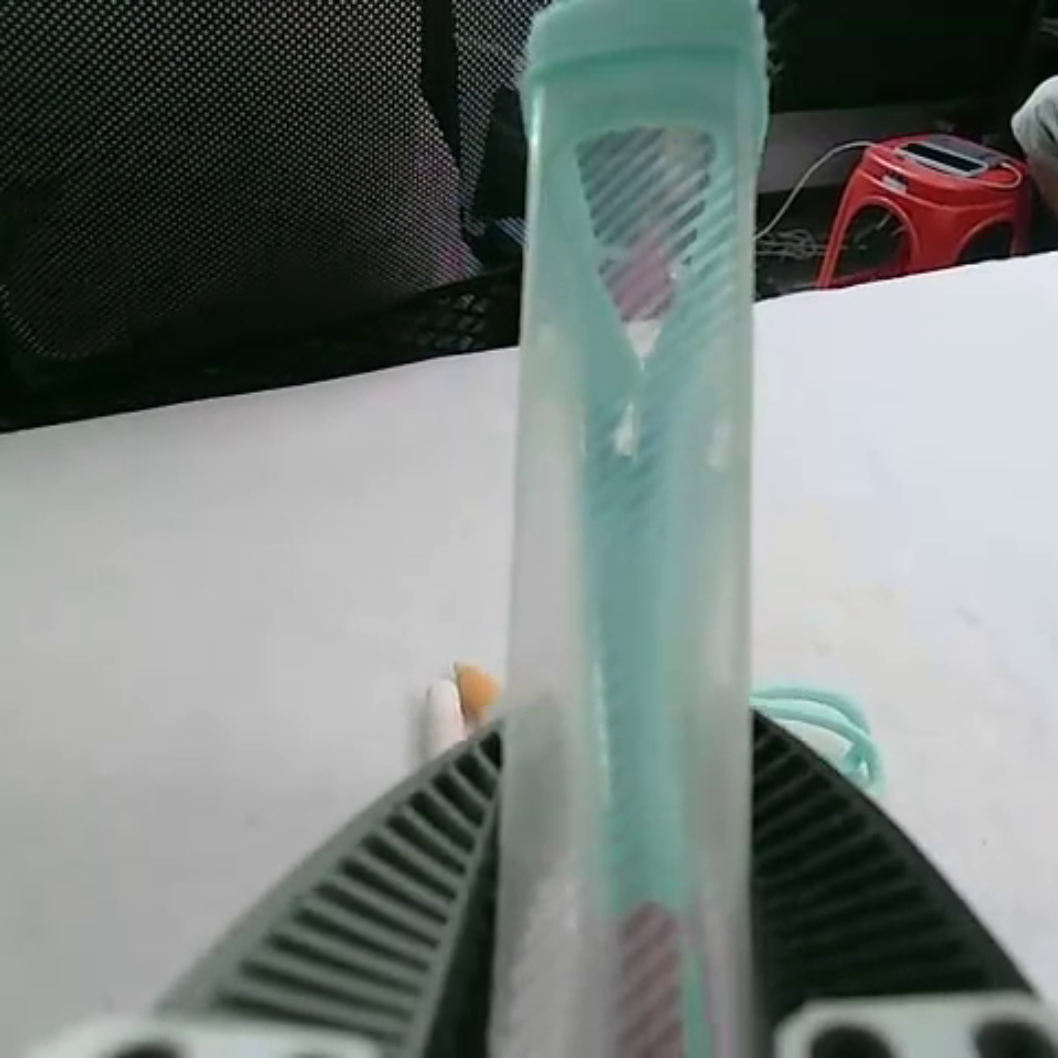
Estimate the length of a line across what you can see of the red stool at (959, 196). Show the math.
Real size ≈ 33.9 cm
Edges: (835, 218), (1028, 184)
Apparent size = √((1028 − 835)² + (218 − 184)²) = 196 px
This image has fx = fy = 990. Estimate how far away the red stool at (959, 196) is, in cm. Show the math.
Distance from the camera = focal length × real size / apparent size = 990 × 33.9 / 196 = 171.2 cm
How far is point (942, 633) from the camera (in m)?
0.386
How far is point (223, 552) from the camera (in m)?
0.399
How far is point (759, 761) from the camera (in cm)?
14.9
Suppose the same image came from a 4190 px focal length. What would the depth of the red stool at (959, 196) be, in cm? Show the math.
Distance from the camera = focal length × real size / apparent size = 4190 × 33.9 / 196 = 724.7 cm
